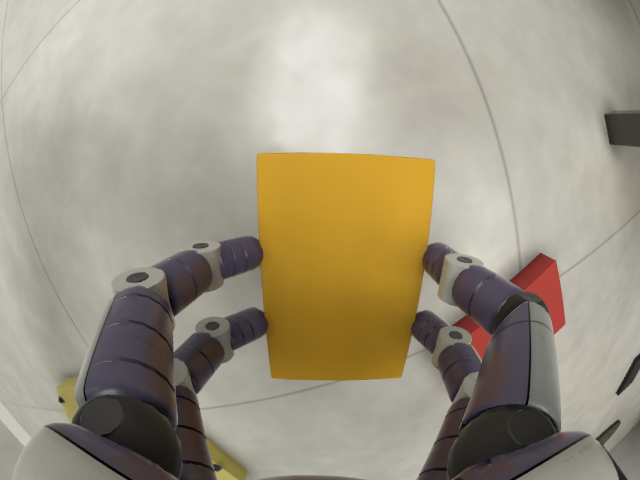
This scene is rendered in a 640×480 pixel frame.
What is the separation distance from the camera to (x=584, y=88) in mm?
251

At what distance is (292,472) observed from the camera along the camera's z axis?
48.9 cm

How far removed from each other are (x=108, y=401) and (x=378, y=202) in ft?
0.562

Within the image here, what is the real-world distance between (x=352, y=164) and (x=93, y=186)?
0.382 m

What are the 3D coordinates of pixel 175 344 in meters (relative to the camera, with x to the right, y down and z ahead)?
(-0.233, 0.169, 0.370)

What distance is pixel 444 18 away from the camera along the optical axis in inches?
9.49

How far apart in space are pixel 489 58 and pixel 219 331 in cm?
43.5

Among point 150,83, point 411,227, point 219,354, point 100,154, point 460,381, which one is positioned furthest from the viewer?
point 100,154

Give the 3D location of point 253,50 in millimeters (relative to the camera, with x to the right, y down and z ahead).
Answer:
(-78, -224, 258)

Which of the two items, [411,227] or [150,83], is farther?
[150,83]

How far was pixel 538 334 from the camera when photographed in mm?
69

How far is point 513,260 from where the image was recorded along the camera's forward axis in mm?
335

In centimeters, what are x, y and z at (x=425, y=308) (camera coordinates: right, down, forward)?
(14.9, 9.7, 35.3)

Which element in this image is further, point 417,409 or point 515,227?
point 417,409

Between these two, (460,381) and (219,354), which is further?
(219,354)

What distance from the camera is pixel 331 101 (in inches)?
10.95

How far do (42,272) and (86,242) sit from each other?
198mm

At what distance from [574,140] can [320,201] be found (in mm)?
451

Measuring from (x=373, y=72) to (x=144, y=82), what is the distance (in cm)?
29.4

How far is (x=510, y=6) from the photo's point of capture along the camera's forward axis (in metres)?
0.223

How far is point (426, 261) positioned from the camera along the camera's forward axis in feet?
0.584

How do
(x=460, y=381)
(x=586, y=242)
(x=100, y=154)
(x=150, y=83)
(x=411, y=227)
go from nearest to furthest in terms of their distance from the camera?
(x=460, y=381)
(x=411, y=227)
(x=150, y=83)
(x=100, y=154)
(x=586, y=242)

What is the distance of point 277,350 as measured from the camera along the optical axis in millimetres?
209
